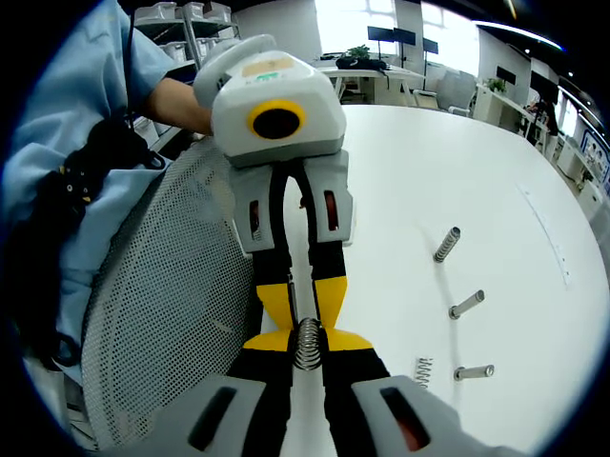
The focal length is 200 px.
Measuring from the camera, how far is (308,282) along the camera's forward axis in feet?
0.785

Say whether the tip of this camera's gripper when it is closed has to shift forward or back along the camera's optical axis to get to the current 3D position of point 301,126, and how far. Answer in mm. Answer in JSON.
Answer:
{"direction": "back", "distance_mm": 34}

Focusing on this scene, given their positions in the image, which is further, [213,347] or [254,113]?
[213,347]

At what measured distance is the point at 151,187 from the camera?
0.173 m

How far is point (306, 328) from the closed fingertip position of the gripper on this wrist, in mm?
8

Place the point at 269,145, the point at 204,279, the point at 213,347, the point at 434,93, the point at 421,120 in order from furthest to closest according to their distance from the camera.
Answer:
the point at 434,93, the point at 421,120, the point at 204,279, the point at 213,347, the point at 269,145

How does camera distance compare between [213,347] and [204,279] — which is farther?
[204,279]

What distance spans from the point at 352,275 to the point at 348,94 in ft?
9.071

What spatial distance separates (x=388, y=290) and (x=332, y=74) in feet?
6.707

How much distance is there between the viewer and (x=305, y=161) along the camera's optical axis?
130 mm

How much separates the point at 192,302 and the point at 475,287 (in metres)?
0.355

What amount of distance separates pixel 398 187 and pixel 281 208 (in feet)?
0.847

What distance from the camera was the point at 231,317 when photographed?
0.230m

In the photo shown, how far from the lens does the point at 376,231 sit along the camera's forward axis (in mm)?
269

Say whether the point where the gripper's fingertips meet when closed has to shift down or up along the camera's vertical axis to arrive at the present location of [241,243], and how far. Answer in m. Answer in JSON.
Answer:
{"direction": "up", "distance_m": 0.057}

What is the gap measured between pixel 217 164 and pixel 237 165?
161 mm

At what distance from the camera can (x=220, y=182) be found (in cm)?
26.4

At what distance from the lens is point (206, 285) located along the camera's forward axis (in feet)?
0.718

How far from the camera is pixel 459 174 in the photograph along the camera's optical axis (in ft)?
1.062

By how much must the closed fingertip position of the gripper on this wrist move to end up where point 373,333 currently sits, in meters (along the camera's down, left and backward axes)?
(0.044, -0.065, -0.065)

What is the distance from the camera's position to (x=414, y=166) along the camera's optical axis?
1.152 ft

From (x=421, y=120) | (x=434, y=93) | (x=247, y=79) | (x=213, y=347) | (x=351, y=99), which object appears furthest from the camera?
(x=351, y=99)

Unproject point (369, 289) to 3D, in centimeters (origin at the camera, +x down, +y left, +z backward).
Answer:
(6.4, -7.1, -22.2)

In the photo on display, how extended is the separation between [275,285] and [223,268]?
0.157 metres

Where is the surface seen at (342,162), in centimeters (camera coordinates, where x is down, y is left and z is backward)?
(-5.0, -2.3, -12.9)

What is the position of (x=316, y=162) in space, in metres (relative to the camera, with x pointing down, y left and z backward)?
(-0.050, -0.006, -0.130)
